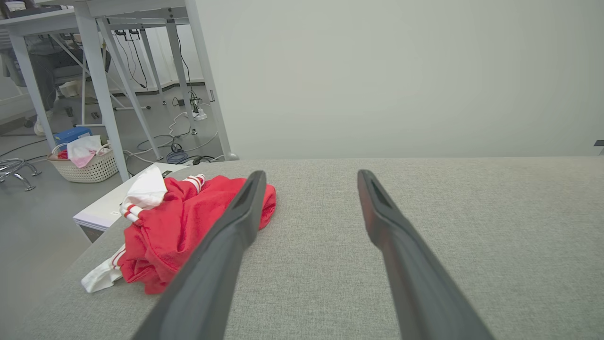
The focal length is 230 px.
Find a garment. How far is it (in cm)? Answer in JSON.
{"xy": [168, 229], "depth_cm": 22.1}
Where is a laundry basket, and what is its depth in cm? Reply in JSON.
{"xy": [99, 170], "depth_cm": 110.7}
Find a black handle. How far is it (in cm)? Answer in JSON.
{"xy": [437, 314], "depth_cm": 5.1}
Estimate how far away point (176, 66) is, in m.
1.355
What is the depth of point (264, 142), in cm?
74.7
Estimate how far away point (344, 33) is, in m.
0.559
